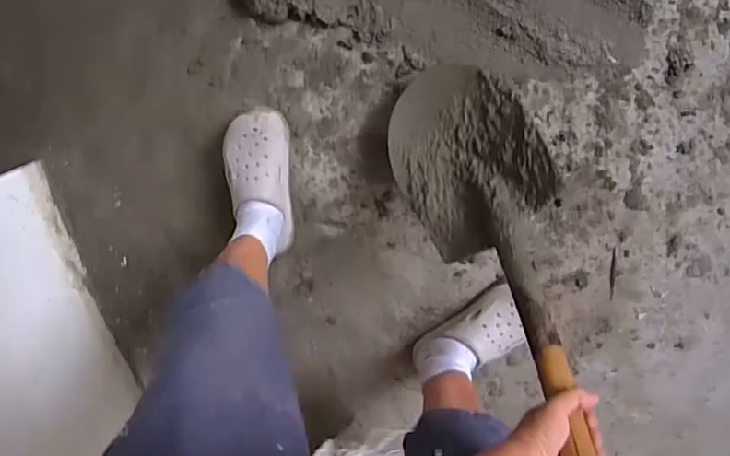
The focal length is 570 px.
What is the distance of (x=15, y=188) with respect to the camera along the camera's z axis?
0.968 metres

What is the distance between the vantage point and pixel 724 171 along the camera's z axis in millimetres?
805

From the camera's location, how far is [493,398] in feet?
3.342

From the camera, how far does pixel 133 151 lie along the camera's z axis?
104.4 cm

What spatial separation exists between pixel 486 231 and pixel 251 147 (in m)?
0.397

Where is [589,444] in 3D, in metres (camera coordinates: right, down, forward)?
(0.228, 0.206, 0.501)

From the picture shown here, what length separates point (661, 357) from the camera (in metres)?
0.942

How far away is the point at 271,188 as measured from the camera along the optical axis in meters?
0.906

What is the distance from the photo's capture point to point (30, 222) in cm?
98.7

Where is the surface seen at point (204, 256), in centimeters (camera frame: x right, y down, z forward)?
(-31.8, 5.5, 109.6)

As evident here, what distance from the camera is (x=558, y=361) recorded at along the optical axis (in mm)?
565

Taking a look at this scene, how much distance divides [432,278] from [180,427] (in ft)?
1.935

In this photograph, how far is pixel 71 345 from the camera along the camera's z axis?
1.020m

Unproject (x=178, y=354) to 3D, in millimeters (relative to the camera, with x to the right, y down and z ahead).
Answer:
(-181, 121, 520)

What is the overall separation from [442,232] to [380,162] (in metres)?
0.201

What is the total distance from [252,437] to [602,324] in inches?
27.28
